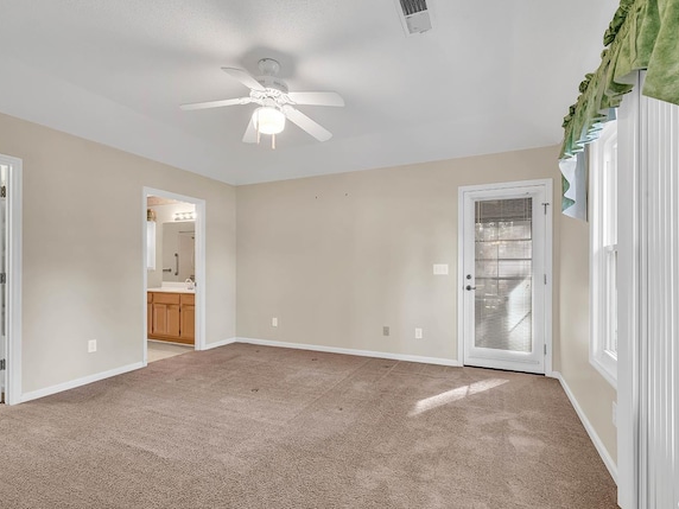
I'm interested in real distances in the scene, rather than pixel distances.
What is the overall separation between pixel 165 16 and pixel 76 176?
7.18 ft

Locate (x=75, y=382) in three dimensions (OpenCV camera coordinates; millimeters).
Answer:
(-2652, 1286, 3493)

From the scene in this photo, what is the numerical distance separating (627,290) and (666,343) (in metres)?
0.33

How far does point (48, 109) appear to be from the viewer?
10.2 ft

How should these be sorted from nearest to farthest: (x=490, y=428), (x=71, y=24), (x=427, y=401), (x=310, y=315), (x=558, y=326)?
(x=71, y=24)
(x=490, y=428)
(x=427, y=401)
(x=558, y=326)
(x=310, y=315)

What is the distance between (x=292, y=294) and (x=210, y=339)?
1.37 m

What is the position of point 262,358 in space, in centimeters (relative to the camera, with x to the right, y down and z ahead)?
(-101, 138, 464)

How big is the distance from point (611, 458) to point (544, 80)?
8.77 feet

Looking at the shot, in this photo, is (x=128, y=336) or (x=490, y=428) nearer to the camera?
(x=490, y=428)

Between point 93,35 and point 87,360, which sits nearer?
point 93,35

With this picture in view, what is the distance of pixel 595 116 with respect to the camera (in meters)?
1.84

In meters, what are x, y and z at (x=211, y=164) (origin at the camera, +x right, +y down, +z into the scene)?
(-1.79, -1.27, 4.92)

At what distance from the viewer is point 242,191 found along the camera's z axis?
567cm

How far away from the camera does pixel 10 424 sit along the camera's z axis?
269cm

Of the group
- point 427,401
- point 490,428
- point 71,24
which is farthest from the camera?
point 427,401

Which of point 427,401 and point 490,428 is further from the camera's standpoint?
point 427,401

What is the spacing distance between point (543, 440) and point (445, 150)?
10.2 feet

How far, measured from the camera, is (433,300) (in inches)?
175

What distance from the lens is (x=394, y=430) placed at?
2678 mm

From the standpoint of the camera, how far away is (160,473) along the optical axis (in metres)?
2.09

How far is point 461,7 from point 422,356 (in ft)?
12.0

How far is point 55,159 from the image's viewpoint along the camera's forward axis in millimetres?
3345

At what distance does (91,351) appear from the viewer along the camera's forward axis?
3664 millimetres
